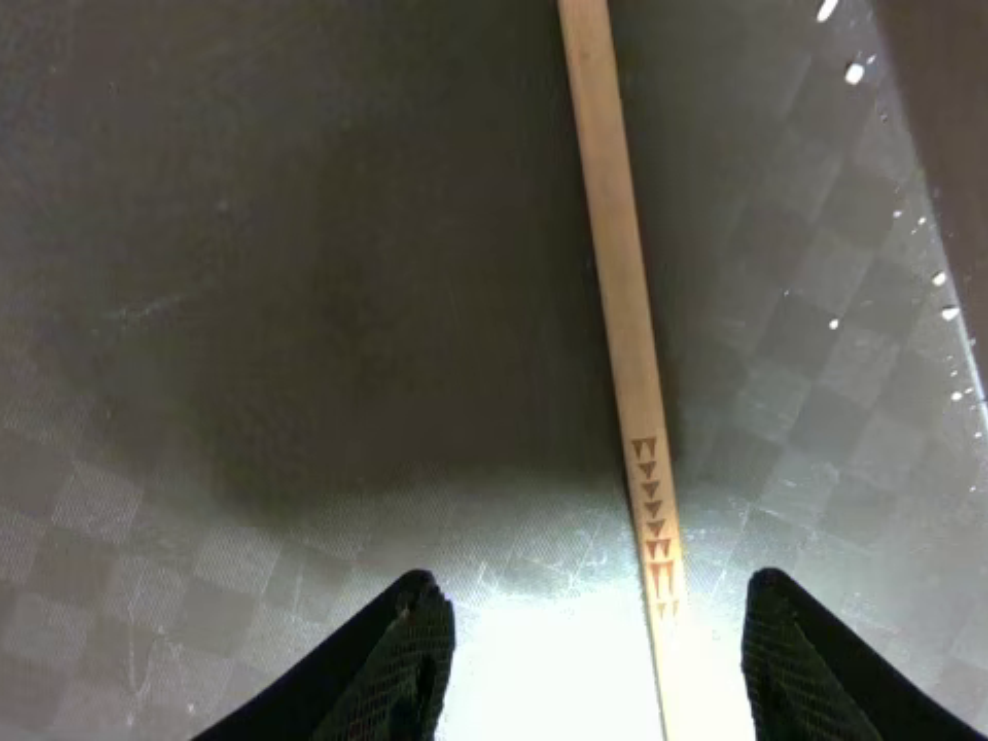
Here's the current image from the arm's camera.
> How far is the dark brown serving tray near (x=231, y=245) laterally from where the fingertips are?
Approximately 2 inches to the left.
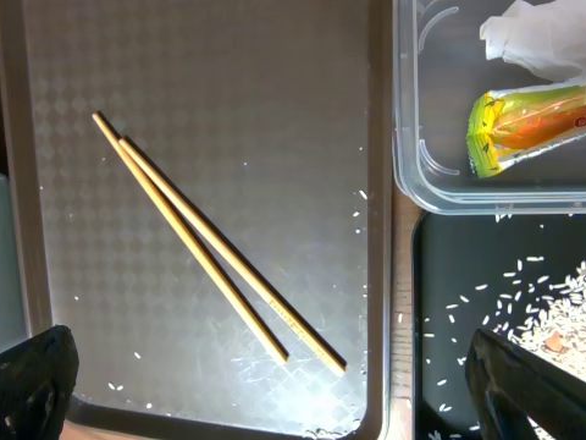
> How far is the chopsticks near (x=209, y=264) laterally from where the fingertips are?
Approximately 2 inches to the left.
